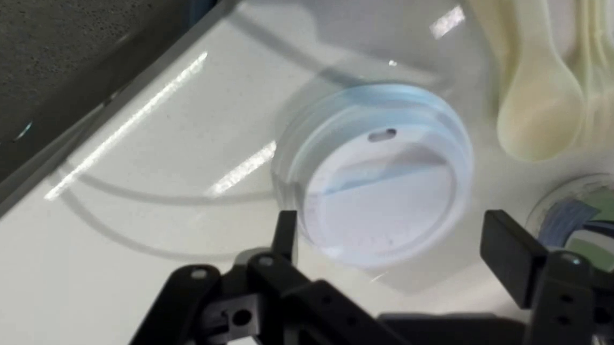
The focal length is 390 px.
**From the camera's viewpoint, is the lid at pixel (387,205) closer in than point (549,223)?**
Yep.

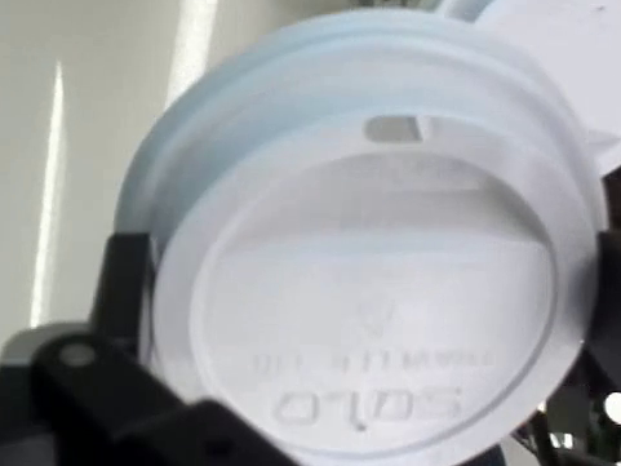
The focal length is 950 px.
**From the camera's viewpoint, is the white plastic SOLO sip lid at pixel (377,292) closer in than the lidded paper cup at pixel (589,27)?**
Yep.

